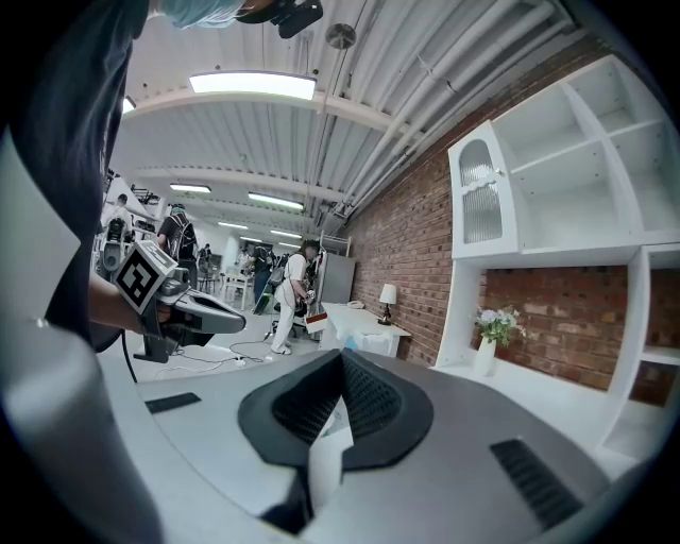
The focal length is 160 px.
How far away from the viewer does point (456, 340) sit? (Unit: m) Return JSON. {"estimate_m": 0.643}
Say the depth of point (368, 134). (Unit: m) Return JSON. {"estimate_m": 1.640}
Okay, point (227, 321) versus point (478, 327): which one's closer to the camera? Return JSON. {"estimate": "point (227, 321)"}
